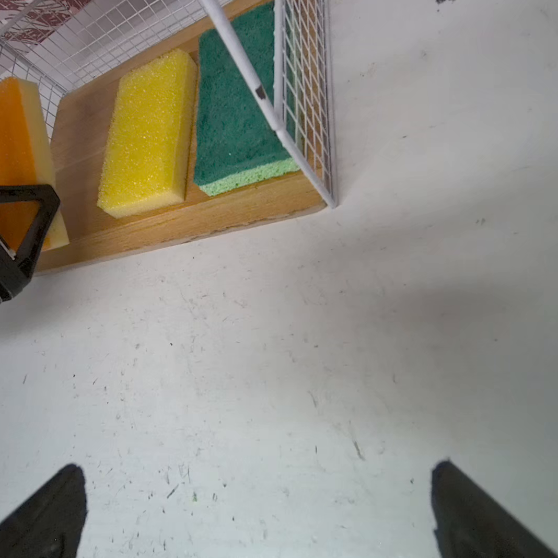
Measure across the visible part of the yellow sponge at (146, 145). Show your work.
True size ≈ 12.0 cm
Edges: (139, 213), (156, 59)
Apparent size = √((156 − 139)² + (213 − 59)²) = 155 px
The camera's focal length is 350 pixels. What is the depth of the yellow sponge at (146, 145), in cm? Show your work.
Distance = focal length × true size ÷ apparent size = 350 × 12.0 ÷ 155 = 27.1 cm
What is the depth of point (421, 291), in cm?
18.1
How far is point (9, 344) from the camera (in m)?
0.343
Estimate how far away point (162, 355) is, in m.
0.249
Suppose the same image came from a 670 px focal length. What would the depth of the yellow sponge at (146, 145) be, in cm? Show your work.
Distance = focal length × true size ÷ apparent size = 670 × 12.0 ÷ 155 = 51.9 cm
